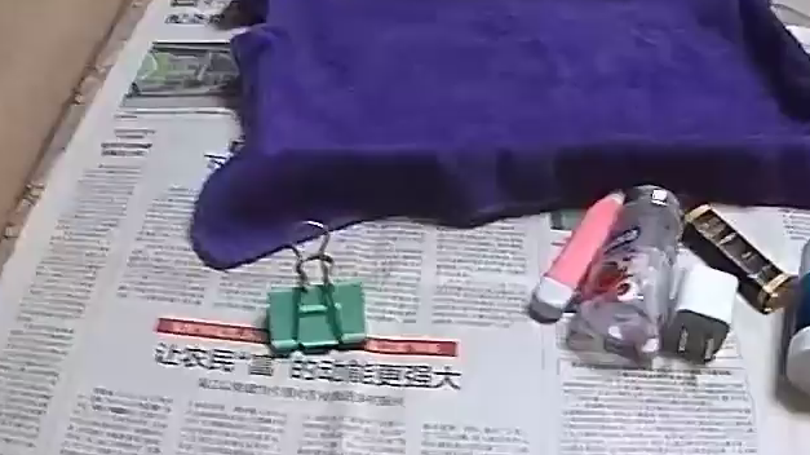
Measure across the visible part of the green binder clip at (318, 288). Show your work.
Actual size ≈ 3.7 cm
Opposite edges: (275, 290), (362, 286)
Size in pixels = √((362 − 275)² + (290 − 286)²) = 87 px
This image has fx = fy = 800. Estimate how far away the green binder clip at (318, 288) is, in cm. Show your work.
Depth = focal length × actual size / size in pixels = 800 × 3.7 / 87 = 34.0 cm
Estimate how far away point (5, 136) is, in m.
0.403
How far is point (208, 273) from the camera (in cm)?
37.1
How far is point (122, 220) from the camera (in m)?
0.396
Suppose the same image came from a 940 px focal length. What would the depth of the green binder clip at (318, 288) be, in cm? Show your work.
Depth = focal length × actual size / size in pixels = 940 × 3.7 / 87 = 40.0 cm
